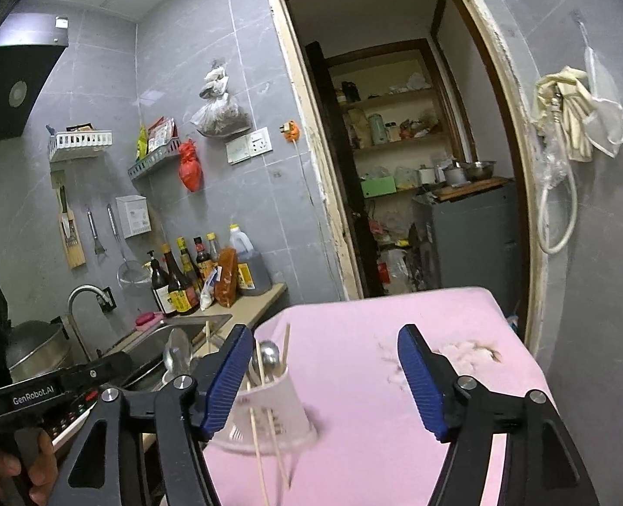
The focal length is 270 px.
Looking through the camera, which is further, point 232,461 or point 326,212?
point 326,212

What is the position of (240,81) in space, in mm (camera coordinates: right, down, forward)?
(-264, -623, 800)

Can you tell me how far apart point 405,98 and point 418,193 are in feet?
2.643

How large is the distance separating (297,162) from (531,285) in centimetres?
97.5

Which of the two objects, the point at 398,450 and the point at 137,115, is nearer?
the point at 398,450

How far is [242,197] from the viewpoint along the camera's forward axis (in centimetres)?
92.6

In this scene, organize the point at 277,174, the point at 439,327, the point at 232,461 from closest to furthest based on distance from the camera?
the point at 232,461, the point at 439,327, the point at 277,174

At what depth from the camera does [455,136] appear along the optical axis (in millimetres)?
1643

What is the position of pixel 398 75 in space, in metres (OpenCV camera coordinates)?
(0.701, -1.479, 1.768)

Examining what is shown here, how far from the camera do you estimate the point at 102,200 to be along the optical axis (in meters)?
0.785

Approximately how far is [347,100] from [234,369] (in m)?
2.196

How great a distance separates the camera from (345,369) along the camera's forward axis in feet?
1.429

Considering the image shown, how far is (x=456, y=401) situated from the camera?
0.222 feet

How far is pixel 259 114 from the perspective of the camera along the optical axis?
0.822m

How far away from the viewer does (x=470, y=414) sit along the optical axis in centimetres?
5.9

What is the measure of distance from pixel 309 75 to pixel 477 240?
1.007m

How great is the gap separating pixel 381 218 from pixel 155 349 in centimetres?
181.3

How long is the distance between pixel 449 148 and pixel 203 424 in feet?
7.260

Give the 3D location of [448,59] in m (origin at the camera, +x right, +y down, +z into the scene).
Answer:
(0.948, -1.385, 1.333)

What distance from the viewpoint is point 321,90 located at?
1.502 m

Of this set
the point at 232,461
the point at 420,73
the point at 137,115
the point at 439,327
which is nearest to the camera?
the point at 232,461

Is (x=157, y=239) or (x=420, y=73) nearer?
(x=157, y=239)

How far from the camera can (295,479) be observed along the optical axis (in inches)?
9.24
